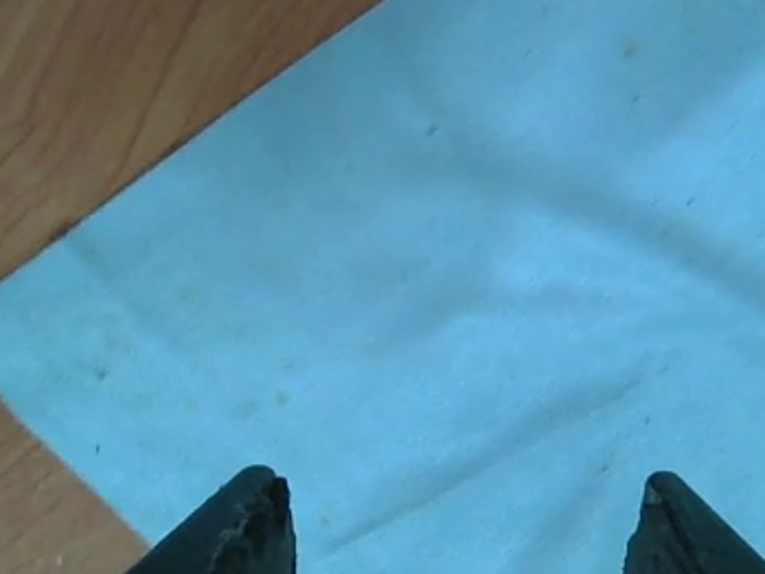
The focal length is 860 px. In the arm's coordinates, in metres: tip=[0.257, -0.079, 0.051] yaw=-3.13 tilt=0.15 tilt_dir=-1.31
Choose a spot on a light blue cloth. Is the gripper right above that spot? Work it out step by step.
Light blue cloth: at (568, 231)
Going straight down, the gripper lands at: (472, 325)
Error right in the image: about 0.014 m
Error up in the image: about 0.016 m
Image right, in the arm's axes = (cos(yaw), sin(yaw)) = (cos(-3.13), sin(-3.13)) = (-1.000, -0.012)
Image up, in the arm's axes = (-sin(yaw), cos(yaw)) = (0.012, -1.000)
Move = error right * image right + error up * image up = 0.014 * (-1.000, -0.012) + 0.016 * (0.012, -1.000) = (-0.014, -0.016) m
Goal = tip + move = (0.257, -0.079) + (-0.014, -0.016) = (0.243, -0.095) m
Distance to move = sqrt((-0.014)^2 + (-0.016)^2) = 0.021 m
Lined up (within 0.02 m)? 0.021 >= 0.02, so no
